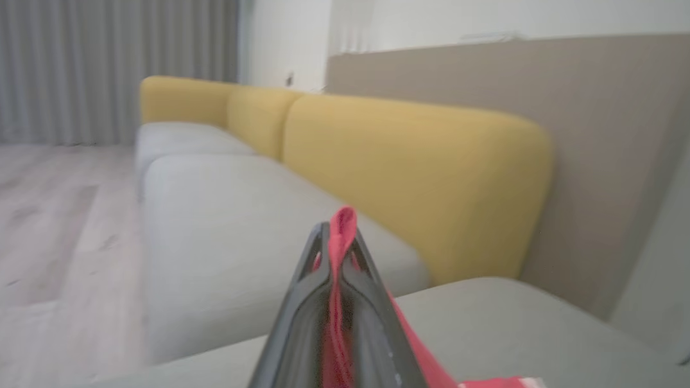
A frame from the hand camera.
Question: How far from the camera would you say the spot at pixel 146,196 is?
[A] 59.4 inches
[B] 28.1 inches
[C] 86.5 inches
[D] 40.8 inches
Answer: D

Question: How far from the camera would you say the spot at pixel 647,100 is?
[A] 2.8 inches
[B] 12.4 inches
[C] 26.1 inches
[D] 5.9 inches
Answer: C

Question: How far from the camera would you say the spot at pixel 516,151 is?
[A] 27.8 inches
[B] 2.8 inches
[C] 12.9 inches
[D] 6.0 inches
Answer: A

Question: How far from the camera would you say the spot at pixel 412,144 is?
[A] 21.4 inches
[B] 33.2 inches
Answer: B

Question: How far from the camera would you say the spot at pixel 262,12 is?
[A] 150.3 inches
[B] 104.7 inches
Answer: B

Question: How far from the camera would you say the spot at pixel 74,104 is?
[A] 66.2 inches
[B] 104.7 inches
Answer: B

